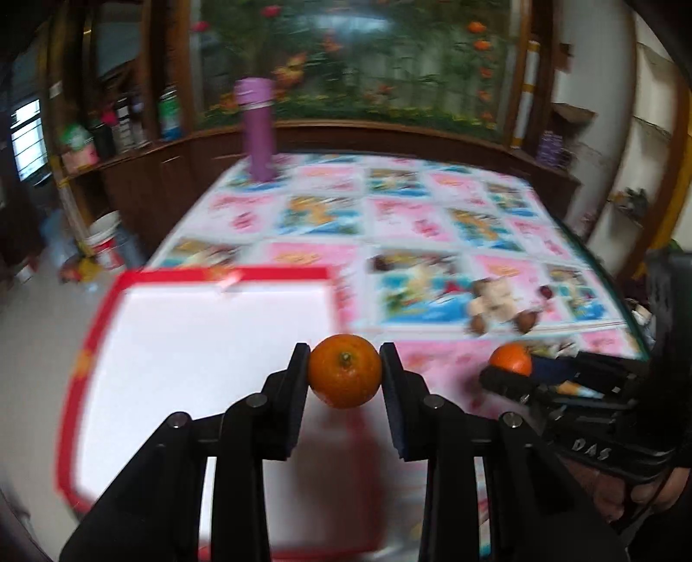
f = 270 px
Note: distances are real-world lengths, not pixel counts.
Q1. Compute the norm of the vector from the point at (215, 186) to the point at (144, 311).
A1. 0.317 meters

Q2. what is distance between the point at (161, 187) and the point at (485, 340)
A2. 1.553 meters

Q3. How far into the scene is the point at (176, 88), counting from the camera?
A3. 0.870 meters

Q4. Is it the point at (161, 187) or the point at (144, 311) that's farther from the camera?
A4. The point at (161, 187)

Q5. Please report the distance between the lens and the point at (215, 186).
A5. 0.461 meters

